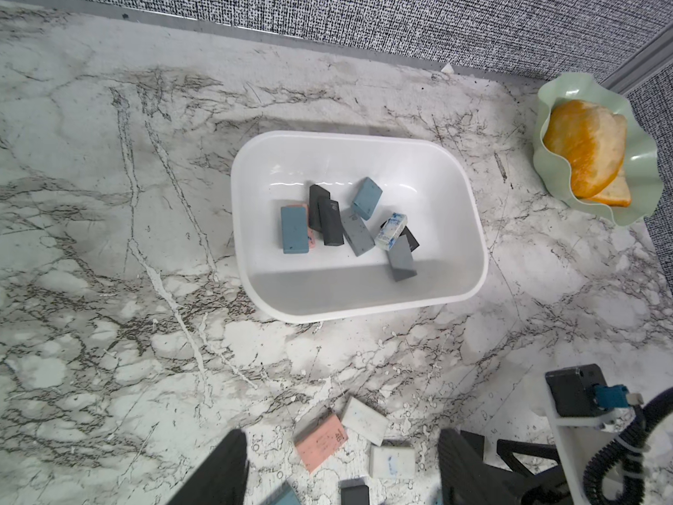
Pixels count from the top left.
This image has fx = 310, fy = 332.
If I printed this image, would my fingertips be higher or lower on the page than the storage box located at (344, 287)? lower
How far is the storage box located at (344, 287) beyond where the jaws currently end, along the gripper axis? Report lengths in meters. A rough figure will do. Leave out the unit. 0.21
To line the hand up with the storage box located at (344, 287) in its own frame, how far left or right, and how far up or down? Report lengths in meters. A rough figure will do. right by 0.01, then down by 0.07
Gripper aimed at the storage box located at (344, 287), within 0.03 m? no
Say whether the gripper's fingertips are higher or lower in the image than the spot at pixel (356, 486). higher
